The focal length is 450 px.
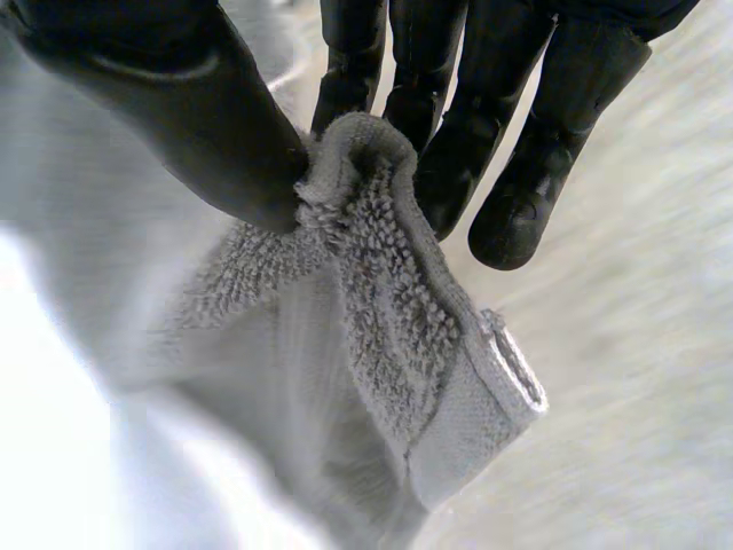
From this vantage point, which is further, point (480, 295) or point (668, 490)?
point (480, 295)

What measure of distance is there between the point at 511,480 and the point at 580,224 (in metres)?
0.31

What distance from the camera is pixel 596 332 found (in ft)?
1.68

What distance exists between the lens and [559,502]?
1.635 feet

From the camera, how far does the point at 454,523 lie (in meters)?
0.55

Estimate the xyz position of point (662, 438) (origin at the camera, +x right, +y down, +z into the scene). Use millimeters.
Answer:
(313, 174, 466)

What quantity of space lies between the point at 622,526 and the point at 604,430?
0.316ft

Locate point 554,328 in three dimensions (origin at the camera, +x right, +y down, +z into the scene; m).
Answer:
(0.228, 0.067, 0.532)

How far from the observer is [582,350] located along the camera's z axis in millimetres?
515

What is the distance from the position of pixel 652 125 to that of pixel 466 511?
0.51 m

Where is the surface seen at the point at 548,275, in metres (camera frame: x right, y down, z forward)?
(0.225, 0.005, 0.546)

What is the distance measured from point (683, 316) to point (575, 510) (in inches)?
9.44

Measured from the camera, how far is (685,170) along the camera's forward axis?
499 mm

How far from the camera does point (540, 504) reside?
0.51m

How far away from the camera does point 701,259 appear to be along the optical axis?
47.8 cm

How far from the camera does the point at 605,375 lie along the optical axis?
0.50 m

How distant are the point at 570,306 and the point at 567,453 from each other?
16.6cm

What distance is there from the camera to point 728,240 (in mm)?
470

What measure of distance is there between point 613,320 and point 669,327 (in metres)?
0.05
